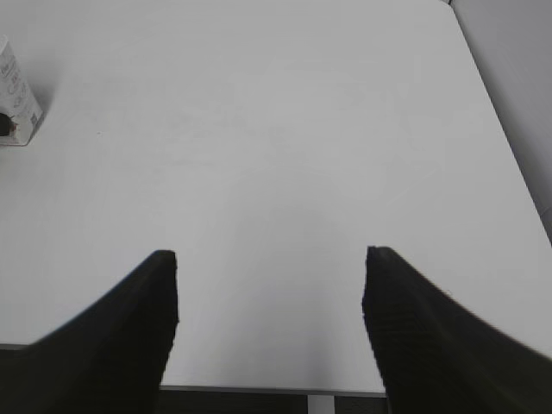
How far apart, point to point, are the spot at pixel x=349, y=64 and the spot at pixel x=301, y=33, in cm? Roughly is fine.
Approx. 9 cm
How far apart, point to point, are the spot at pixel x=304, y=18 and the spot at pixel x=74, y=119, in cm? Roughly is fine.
Approx. 35 cm
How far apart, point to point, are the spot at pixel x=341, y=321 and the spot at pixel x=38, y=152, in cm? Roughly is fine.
Approx. 34 cm
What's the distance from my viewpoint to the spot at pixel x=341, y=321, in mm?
Approx. 357 mm
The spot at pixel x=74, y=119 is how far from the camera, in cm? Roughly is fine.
Approx. 46 cm
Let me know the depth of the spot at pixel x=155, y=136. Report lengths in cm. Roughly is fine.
Approx. 46 cm
